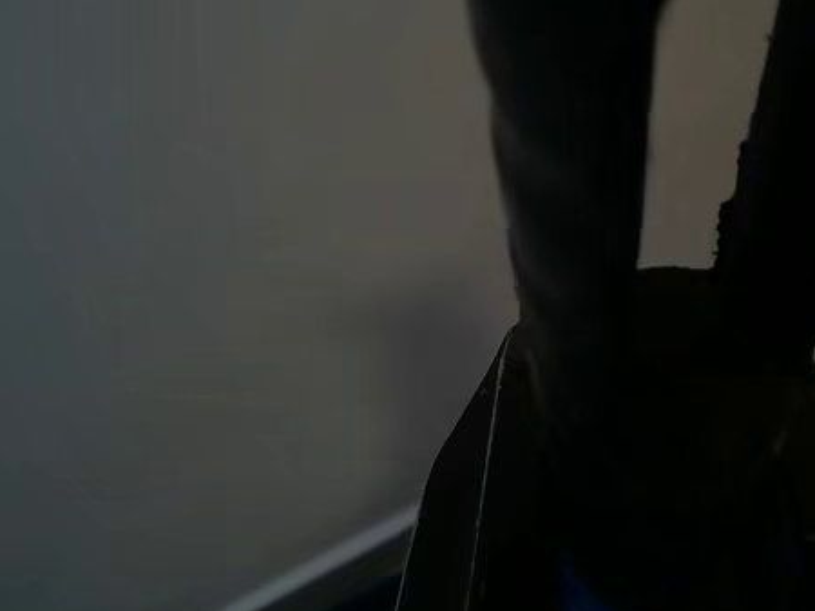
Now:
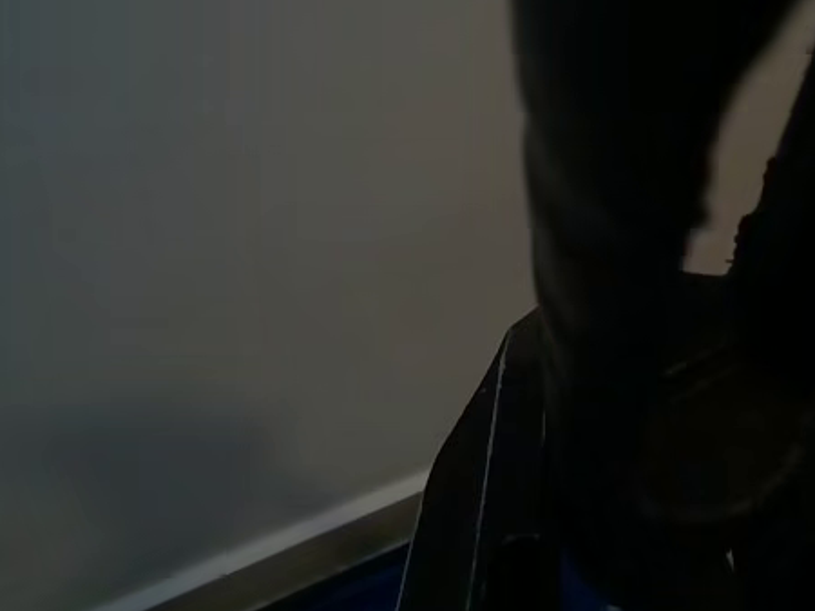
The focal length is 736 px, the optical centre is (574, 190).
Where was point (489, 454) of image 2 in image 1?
on the gripper
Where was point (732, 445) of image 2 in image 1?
on the gripper
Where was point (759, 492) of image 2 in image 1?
on the gripper
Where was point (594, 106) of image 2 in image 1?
on the gripper
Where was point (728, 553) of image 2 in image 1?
on the gripper
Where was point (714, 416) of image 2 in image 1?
on the gripper
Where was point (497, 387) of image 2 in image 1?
on the gripper
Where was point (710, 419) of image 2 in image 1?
on the gripper
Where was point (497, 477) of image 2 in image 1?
on the gripper
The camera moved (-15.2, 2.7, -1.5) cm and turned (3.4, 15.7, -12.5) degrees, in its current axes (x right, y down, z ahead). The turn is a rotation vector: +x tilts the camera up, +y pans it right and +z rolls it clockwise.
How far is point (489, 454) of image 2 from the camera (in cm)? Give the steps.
Same point in image 1: it moves with the camera, so can't triangulate
Depth: about 7.1 cm
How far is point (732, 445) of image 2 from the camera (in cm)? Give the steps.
Same point in image 1: it moves with the camera, so can't triangulate
Depth: about 6.6 cm
